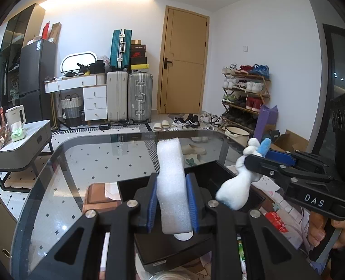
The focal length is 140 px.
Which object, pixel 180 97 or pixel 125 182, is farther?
pixel 180 97

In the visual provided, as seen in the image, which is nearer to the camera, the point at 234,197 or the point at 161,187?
the point at 161,187

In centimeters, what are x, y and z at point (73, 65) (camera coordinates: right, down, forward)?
(-159.4, -119.6, 157.0)

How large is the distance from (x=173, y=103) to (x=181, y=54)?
97.6 cm

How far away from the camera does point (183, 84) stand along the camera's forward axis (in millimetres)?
2496

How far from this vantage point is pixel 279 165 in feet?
0.37

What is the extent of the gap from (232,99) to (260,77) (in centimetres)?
54.1

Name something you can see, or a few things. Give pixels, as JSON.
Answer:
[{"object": "glass tabletop", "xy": [88, 162]}]

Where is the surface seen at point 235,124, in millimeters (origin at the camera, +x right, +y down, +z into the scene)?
(781, -201, 1612)

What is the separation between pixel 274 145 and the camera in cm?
109.7

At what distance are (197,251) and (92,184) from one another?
9.46 inches

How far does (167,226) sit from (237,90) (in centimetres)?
184.4

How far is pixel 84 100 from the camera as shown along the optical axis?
5.325 feet

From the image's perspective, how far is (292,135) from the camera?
1.06 meters

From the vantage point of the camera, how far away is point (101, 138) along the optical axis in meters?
0.48

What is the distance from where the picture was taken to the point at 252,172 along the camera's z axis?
0.14m

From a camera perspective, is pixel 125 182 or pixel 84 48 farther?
pixel 84 48

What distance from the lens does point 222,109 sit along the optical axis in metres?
2.26
